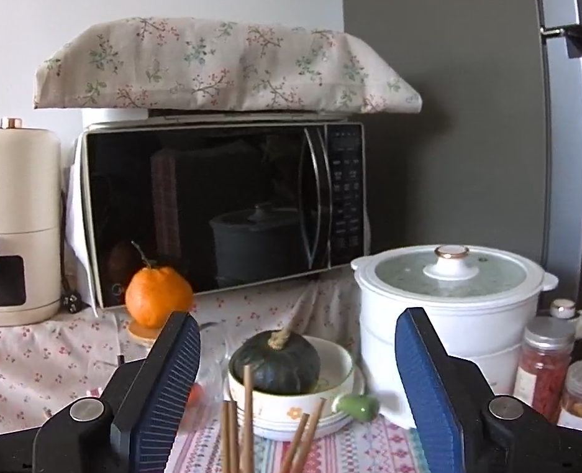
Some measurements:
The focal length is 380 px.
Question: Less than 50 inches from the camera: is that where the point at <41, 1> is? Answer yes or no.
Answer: yes

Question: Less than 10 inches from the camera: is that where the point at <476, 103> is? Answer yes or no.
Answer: no

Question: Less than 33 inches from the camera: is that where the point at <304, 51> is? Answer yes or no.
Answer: yes

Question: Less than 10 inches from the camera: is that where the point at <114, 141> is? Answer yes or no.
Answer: no

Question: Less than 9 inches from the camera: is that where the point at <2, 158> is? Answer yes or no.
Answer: no

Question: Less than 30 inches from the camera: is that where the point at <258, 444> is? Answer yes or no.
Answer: yes

